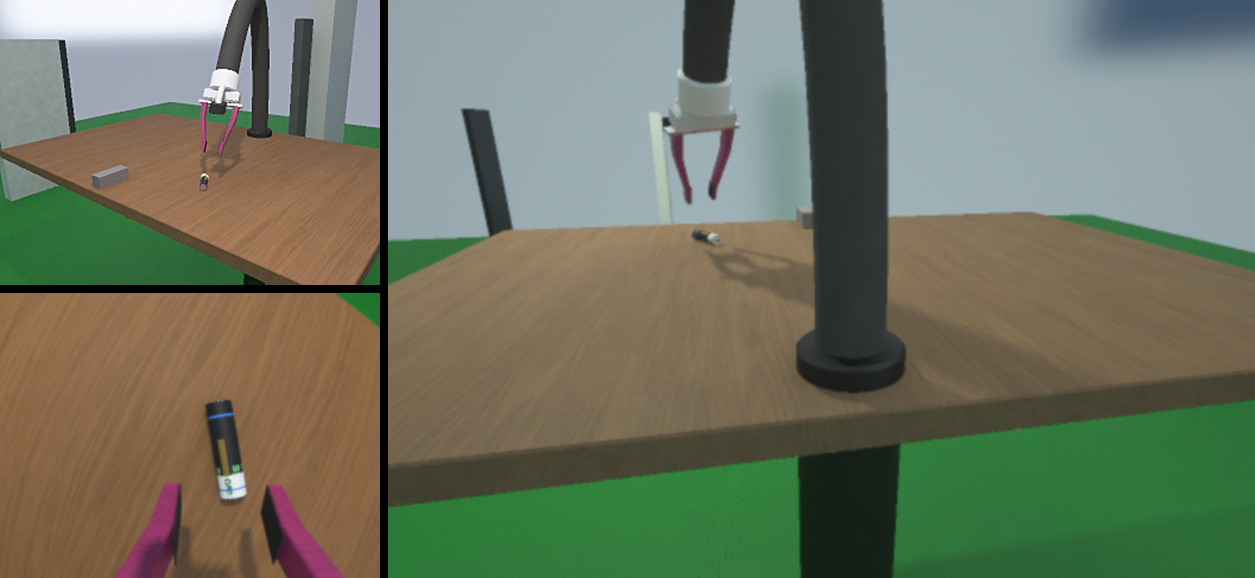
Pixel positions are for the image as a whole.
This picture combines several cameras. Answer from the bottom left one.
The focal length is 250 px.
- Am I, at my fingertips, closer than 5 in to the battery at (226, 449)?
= yes
